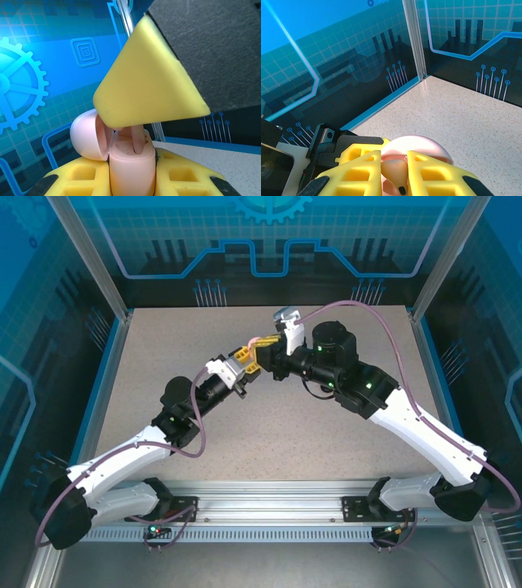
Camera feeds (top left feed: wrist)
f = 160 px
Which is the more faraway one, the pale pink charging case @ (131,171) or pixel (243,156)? pixel (243,156)
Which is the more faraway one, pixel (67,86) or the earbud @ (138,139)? pixel (67,86)
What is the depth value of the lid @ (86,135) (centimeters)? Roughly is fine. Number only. 7
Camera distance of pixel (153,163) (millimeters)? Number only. 69
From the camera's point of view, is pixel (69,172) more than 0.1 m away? No
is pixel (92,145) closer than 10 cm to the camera Yes
